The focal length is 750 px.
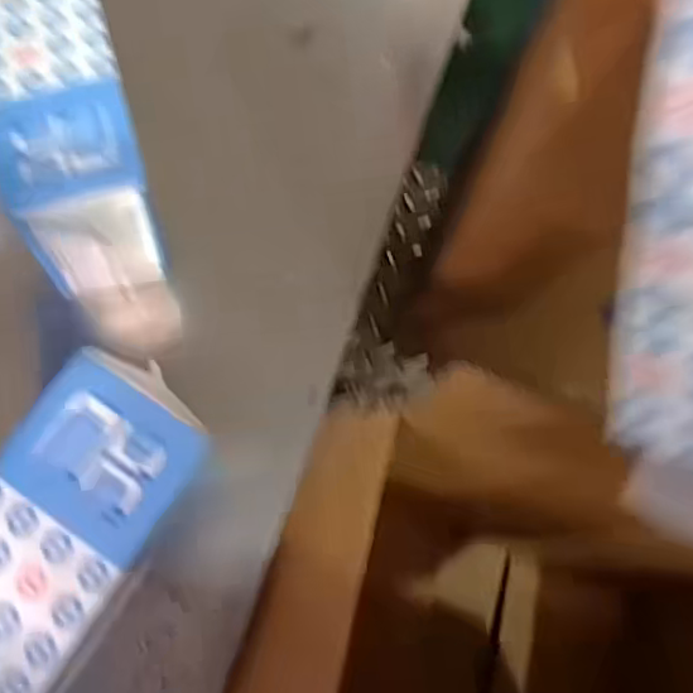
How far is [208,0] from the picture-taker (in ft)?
2.550

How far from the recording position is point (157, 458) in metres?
0.391

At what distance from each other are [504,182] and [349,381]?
1.136 ft

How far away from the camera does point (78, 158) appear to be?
1.381ft

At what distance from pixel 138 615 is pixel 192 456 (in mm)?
172

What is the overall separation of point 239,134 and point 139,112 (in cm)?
11.5

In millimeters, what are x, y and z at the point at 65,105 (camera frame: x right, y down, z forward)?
(-174, -148, 427)

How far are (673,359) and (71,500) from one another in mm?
280

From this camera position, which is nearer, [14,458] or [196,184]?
[14,458]

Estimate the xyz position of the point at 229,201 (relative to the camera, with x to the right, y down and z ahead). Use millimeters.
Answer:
(-137, -166, 827)

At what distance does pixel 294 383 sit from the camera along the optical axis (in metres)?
0.578

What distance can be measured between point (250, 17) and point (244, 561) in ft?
1.875

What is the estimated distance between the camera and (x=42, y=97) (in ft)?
1.399

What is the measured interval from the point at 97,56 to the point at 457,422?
389mm

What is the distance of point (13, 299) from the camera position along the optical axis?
0.565 metres

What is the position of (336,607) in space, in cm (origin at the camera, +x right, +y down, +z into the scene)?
(-1.2, 16.6, 51.3)

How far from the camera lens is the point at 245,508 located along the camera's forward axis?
548mm

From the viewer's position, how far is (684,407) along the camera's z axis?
0.317 m

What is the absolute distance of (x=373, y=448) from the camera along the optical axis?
1.785ft
